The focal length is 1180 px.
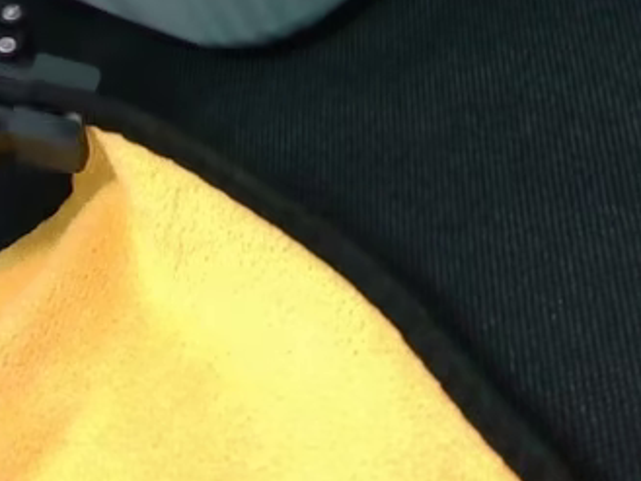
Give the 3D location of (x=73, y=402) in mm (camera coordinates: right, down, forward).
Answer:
(-62, 40, 303)

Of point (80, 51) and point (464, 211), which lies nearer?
point (464, 211)

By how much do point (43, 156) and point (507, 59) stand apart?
0.133 metres

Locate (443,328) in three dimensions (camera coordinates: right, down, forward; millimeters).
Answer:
(30, 21, 283)

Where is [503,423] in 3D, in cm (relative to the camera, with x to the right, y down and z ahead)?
(4.0, 4.0, 25.8)

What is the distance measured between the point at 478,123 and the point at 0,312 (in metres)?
0.138

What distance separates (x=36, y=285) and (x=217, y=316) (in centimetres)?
5.3

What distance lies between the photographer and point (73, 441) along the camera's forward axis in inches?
11.59

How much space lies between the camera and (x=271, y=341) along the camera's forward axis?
29.0cm

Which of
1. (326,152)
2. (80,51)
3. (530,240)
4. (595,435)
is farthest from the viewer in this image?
(80,51)

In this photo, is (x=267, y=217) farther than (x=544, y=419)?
Yes

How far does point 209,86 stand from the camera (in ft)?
1.242

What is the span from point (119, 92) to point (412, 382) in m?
0.169

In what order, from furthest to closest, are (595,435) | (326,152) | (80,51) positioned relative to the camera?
1. (80,51)
2. (326,152)
3. (595,435)

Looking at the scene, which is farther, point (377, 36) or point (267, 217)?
point (377, 36)

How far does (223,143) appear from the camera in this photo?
14.06 inches

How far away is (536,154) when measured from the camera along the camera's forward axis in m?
0.311

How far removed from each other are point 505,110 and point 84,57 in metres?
0.159

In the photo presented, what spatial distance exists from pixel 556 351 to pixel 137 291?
113 millimetres

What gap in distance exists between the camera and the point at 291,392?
281 mm

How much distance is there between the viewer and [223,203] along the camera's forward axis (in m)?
0.315

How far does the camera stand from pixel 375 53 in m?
0.361

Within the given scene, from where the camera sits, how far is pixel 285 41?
37.8 cm
